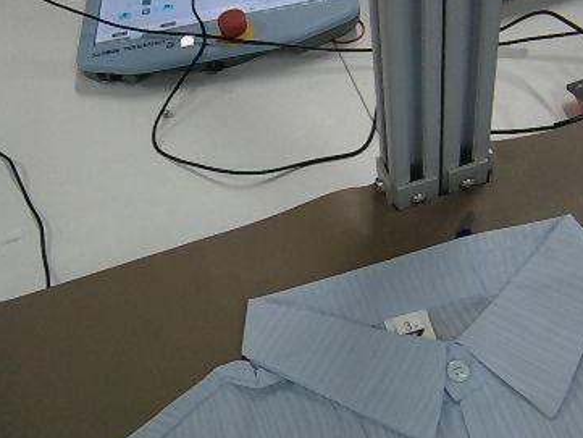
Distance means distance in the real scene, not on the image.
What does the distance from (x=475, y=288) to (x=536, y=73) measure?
0.318 metres

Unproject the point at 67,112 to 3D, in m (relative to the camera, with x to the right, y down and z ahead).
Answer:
(-0.236, -0.112, 0.772)

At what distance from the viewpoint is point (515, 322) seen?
1.432ft

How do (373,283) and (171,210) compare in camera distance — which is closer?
(373,283)

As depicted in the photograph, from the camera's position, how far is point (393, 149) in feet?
1.478

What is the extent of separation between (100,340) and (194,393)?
0.077m

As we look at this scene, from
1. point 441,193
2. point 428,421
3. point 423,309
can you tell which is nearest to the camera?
point 428,421

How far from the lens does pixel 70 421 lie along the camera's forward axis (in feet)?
1.440

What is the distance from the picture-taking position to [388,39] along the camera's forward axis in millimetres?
387

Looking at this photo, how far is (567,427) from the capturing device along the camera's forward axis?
398mm

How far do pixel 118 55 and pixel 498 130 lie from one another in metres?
0.382

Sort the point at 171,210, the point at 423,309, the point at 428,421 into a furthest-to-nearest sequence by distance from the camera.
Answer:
1. the point at 171,210
2. the point at 423,309
3. the point at 428,421

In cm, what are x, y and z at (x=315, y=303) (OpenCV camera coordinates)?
(1.5, 5.2, 46.3)

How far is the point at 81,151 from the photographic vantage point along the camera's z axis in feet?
2.406

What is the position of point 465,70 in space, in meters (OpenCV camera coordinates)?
(0.094, -0.081, 0.419)

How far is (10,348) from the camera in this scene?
0.477 metres

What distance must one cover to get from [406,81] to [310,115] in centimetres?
30.7

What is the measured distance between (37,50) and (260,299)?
0.524 m

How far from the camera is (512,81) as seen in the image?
696 millimetres

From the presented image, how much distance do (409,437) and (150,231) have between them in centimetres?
33.2

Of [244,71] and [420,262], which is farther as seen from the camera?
[244,71]

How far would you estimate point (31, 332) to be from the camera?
482 mm

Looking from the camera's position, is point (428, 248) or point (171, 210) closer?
point (428, 248)
